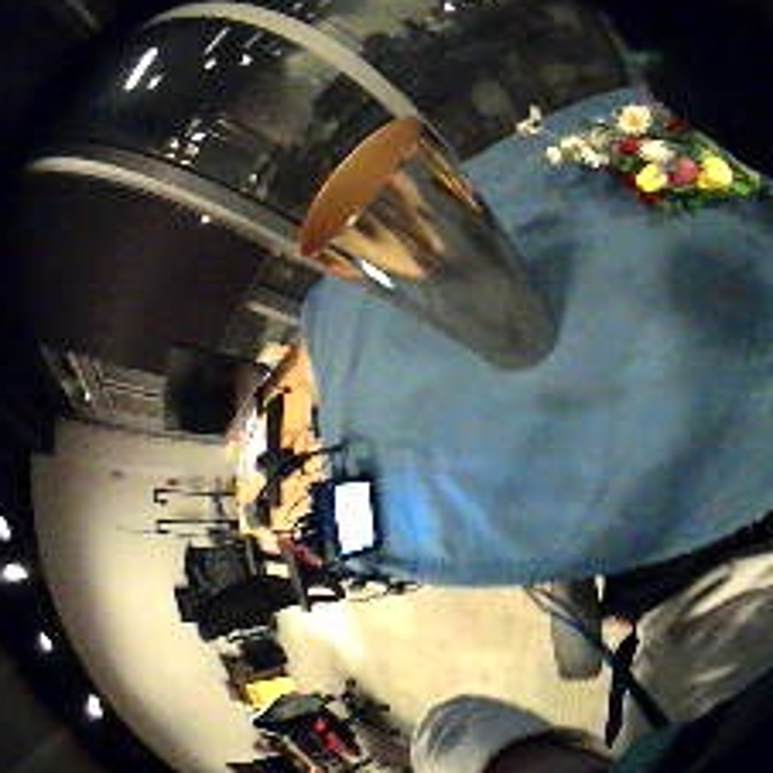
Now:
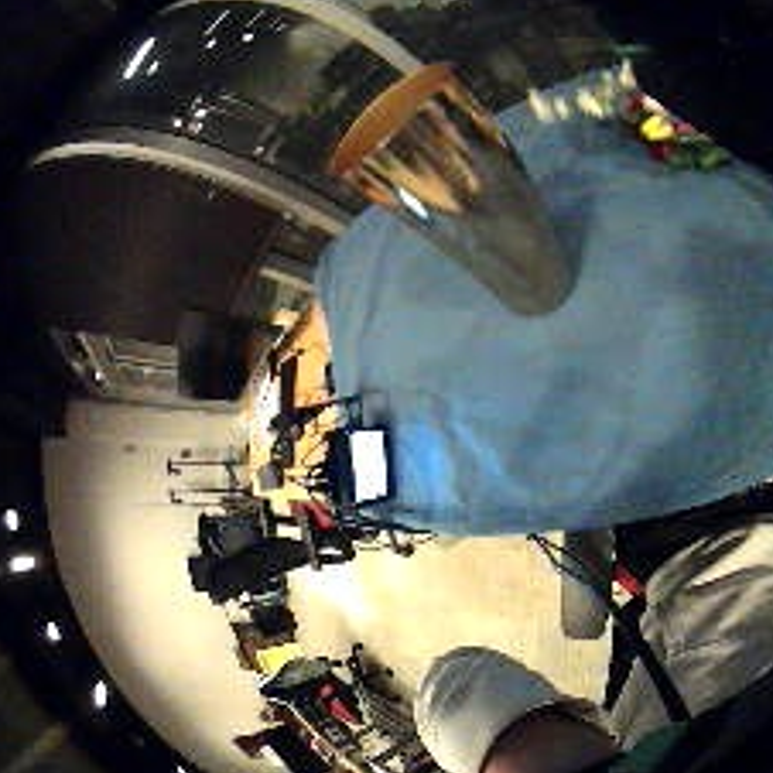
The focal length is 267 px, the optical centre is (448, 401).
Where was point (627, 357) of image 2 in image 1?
[611, 411]
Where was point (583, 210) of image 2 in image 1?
[566, 259]
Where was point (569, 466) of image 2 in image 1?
[553, 522]
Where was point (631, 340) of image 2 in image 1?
[614, 394]
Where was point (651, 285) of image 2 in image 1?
[635, 335]
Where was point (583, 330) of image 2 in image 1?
[565, 384]
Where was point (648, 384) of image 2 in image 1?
[632, 439]
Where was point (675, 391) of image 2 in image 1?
[661, 444]
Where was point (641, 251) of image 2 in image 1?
[624, 299]
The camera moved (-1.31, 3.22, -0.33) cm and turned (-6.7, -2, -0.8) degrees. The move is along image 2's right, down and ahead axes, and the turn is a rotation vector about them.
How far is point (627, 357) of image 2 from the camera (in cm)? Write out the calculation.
Match in image 1: (611, 411)
Lens distortion: too large to triangulate
Depth by eye ≈ 25.7 cm
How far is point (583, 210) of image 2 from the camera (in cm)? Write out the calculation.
Match in image 1: (566, 259)
Lens distortion: too large to triangulate
Depth by eye ≈ 26.4 cm
